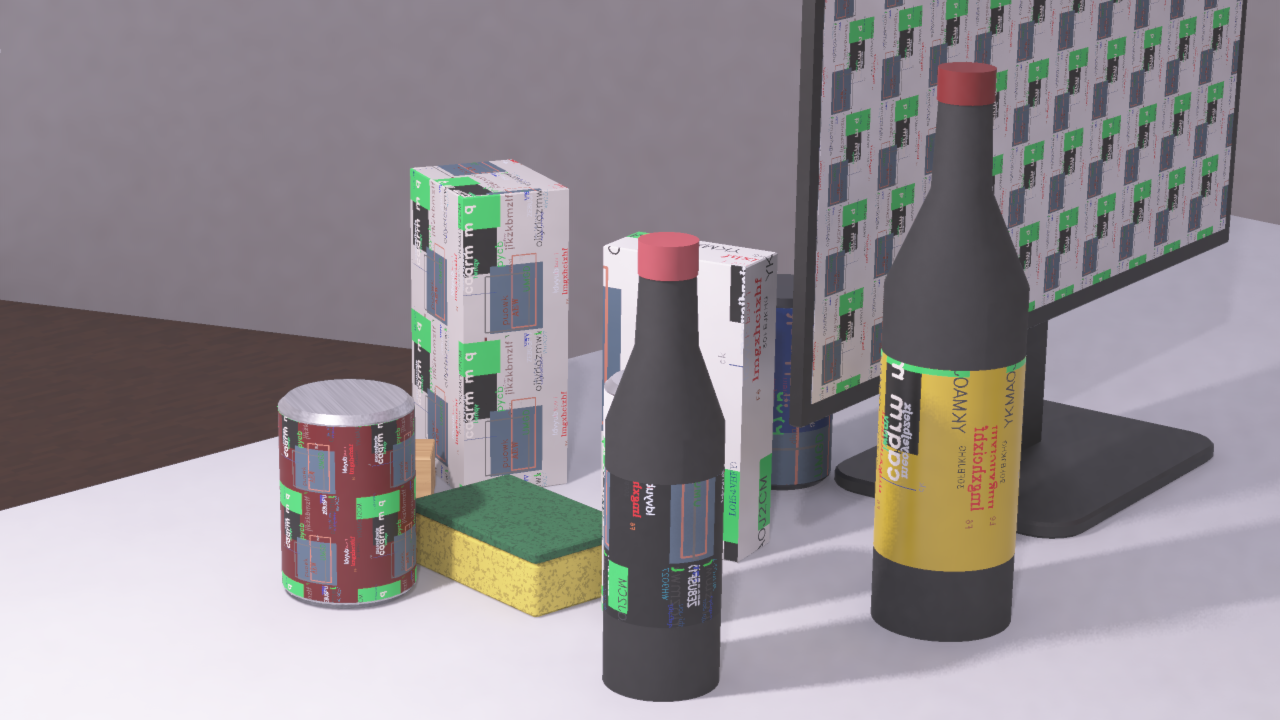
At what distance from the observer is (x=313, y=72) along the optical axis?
186.77 inches

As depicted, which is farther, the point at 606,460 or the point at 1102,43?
the point at 1102,43

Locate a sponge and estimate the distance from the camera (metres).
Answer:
[513, 543], 1.481 metres

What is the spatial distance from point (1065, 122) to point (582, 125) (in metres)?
2.954

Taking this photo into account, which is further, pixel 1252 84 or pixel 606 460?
pixel 1252 84

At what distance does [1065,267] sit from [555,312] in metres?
0.323

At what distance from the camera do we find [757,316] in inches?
60.40

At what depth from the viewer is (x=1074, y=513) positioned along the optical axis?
5.318ft

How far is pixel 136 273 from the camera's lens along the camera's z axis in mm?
4975

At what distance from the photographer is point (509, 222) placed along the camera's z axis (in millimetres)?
1624

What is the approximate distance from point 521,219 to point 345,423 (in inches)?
8.90

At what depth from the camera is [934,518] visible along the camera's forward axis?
4.709 ft

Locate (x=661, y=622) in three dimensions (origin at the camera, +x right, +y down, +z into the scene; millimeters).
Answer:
(11, 130, 1361)

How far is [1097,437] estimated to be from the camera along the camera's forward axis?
176.0 centimetres

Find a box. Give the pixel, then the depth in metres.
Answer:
(490,320), 1.636 metres

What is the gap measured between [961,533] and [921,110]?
25.0 centimetres

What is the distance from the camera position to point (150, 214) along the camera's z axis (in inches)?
194.17

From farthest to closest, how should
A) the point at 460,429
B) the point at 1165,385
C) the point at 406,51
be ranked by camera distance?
the point at 406,51, the point at 1165,385, the point at 460,429

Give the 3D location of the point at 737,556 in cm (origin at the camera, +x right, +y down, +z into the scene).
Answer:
(5.5, 11.2, 156.0)
